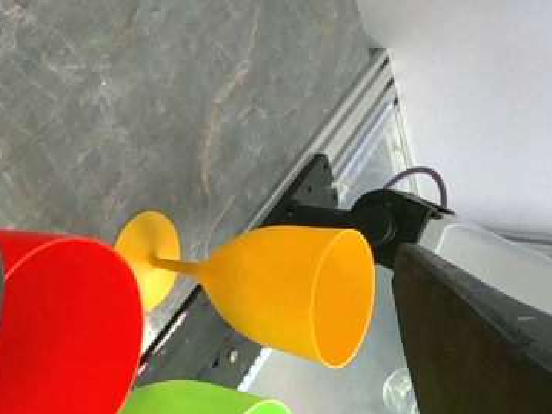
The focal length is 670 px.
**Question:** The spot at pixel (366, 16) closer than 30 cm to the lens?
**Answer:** no

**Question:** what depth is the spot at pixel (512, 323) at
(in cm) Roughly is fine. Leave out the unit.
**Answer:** 10

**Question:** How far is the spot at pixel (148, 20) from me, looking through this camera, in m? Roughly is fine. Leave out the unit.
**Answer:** 0.48

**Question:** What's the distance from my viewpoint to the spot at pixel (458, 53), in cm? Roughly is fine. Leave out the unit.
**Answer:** 80

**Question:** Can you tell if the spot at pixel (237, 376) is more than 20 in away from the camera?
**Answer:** yes

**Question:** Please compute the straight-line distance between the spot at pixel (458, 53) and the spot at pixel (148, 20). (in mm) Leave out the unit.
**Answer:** 450

